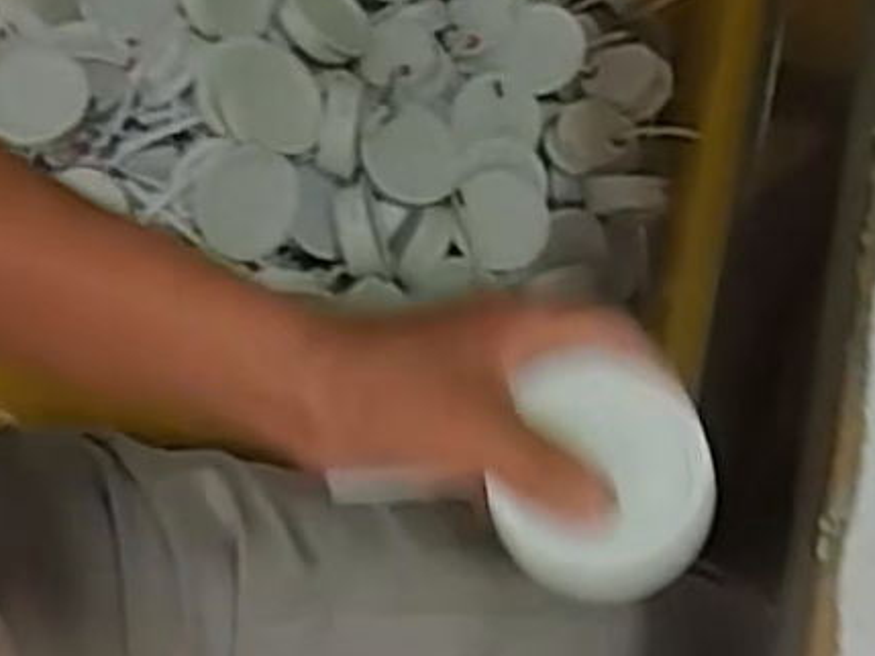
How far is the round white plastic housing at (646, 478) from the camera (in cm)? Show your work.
Edge pixels: (599, 349), (599, 603)
Real size: about 8.2 cm
Size in the image = 603 - 349 = 254 px
Focal length: about 1320 px
Distance from the camera = focal length * real size / size in the image = 1320 * 8.2 / 254 = 42.6 cm
